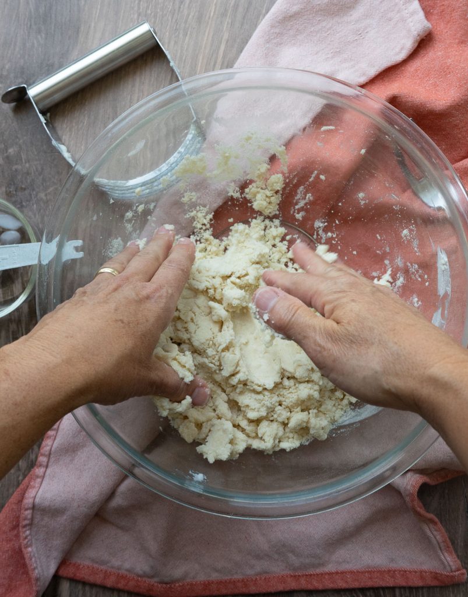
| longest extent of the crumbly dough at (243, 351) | 18.0 cm |
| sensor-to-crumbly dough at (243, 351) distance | 49.9 cm |
